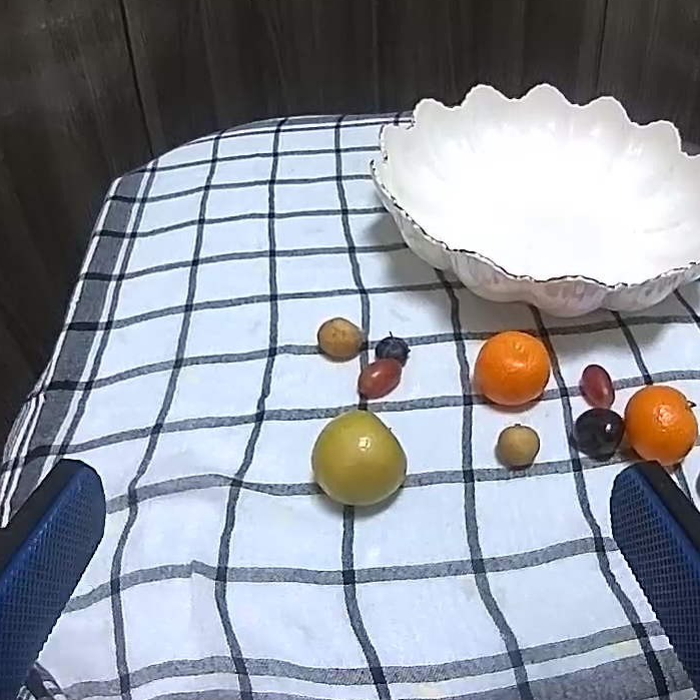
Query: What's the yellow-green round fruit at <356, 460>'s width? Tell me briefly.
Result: In reality, the yellow-green round fruit at <356, 460> is 5 cm wide.
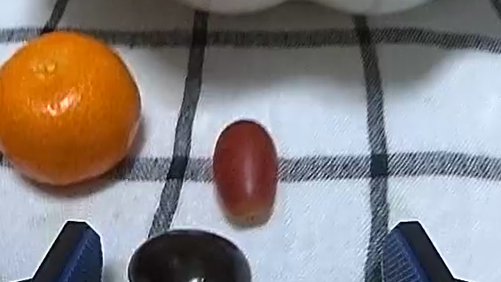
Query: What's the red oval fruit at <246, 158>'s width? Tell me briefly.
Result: In reality, the red oval fruit at <246, 158> is 2 cm wide.
